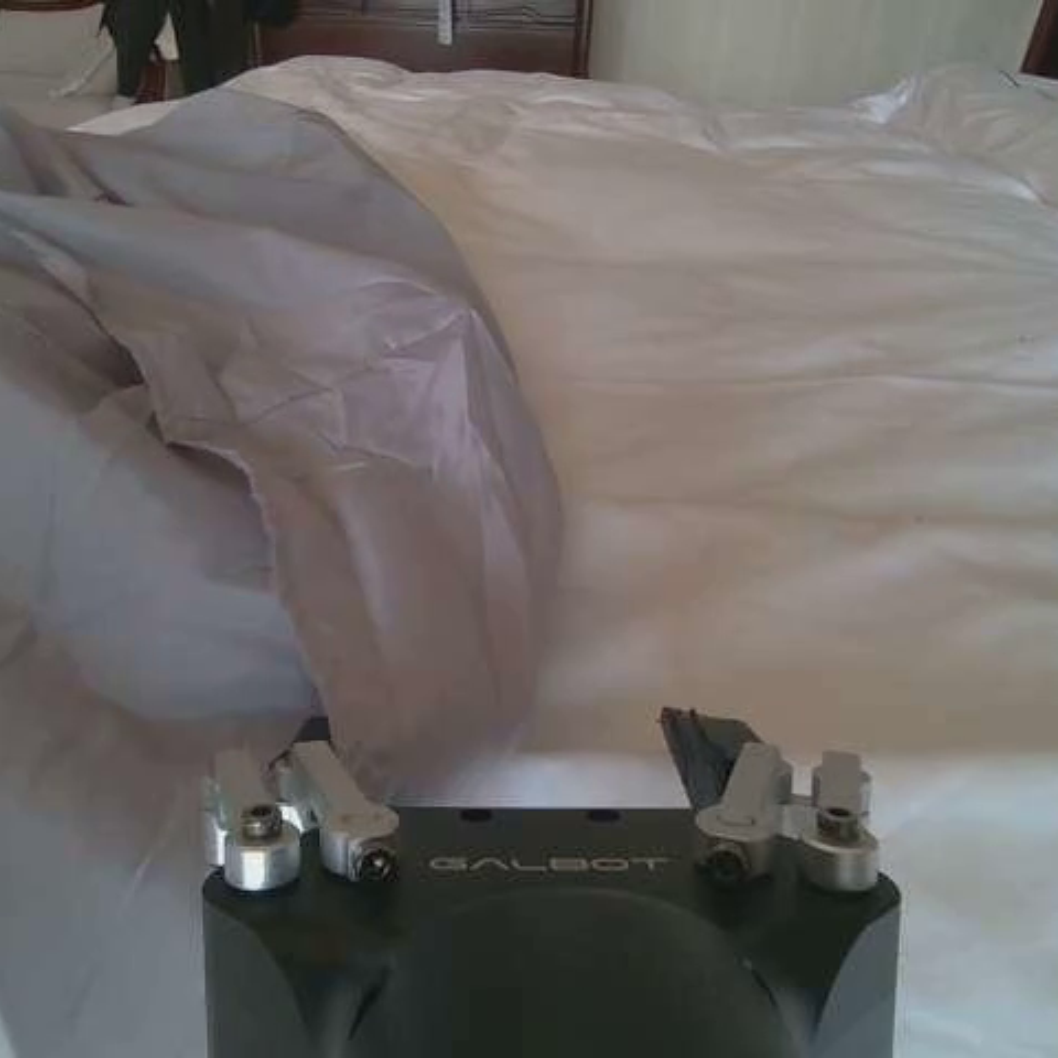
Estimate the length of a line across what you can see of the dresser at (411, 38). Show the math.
Actual size ≈ 115.1 cm
Edge pixels: (254, 38), (587, 38)
Apparent size = 587 − 254 = 333 px
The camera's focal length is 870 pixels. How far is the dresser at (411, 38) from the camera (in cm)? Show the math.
Depth = focal length × actual size ÷ apparent size = 870 × 115.1 ÷ 333 = 300.7 cm
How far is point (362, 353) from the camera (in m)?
0.31
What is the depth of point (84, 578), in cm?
23.3
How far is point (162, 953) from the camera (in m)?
0.19
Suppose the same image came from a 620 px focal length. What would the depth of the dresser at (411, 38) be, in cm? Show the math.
Depth = focal length × actual size ÷ apparent size = 620 × 115.1 ÷ 333 = 214.3 cm
